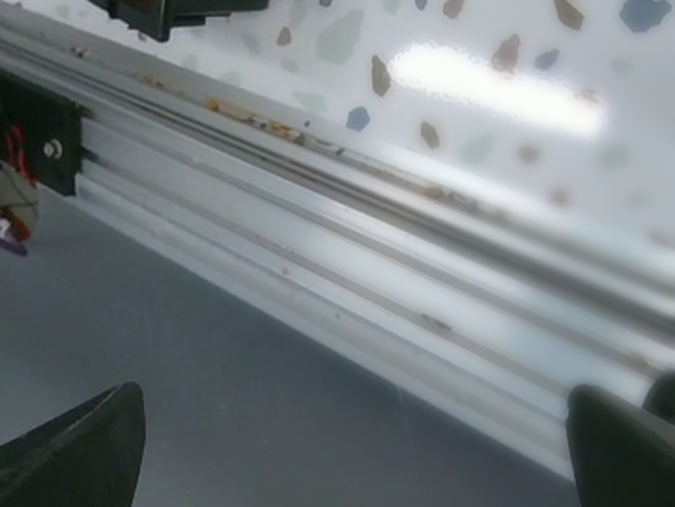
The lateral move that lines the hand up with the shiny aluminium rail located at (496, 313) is 7 cm right.
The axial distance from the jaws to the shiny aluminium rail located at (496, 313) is 15 cm.
